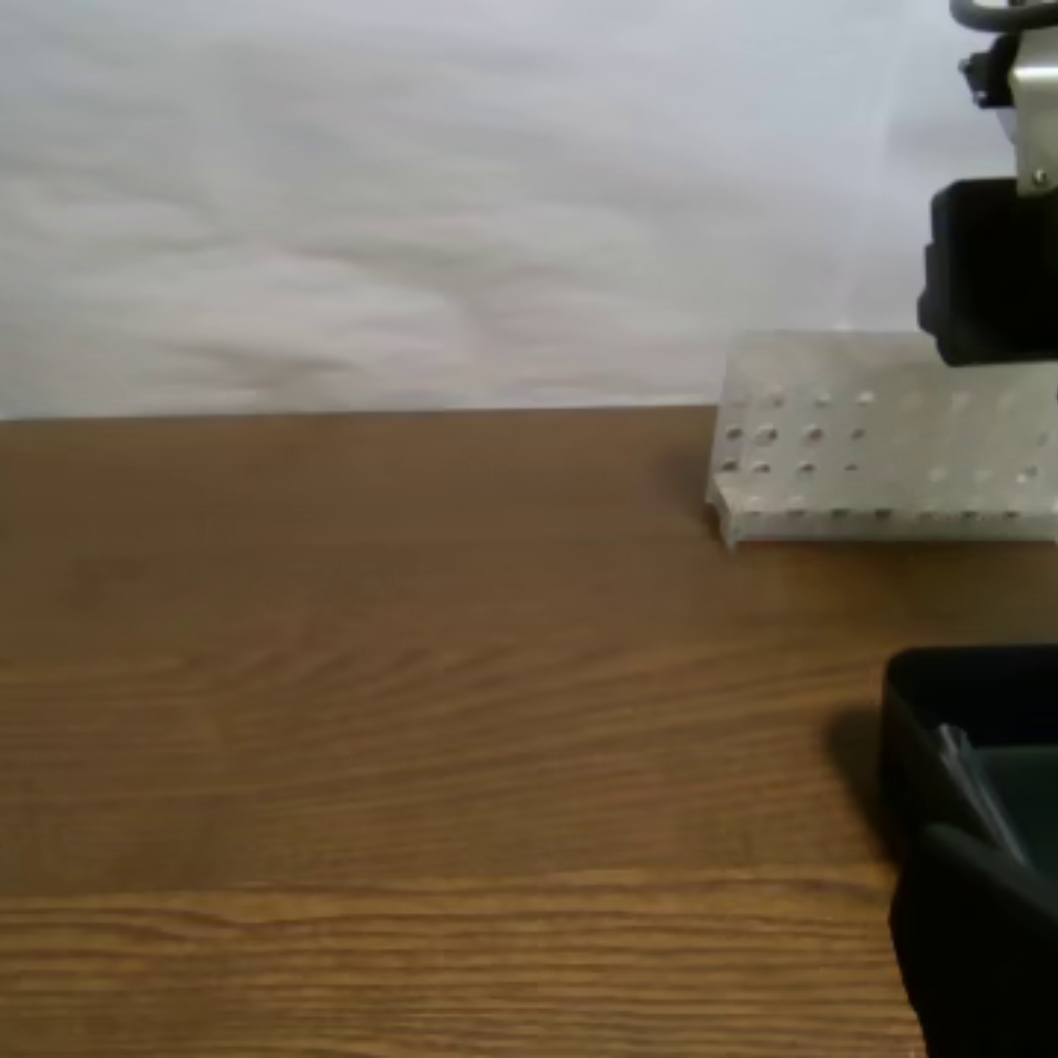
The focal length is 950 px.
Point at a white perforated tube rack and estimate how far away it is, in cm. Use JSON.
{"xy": [886, 445], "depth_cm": 46.2}
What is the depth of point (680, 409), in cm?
63.4
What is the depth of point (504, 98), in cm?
54.3
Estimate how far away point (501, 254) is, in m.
0.589
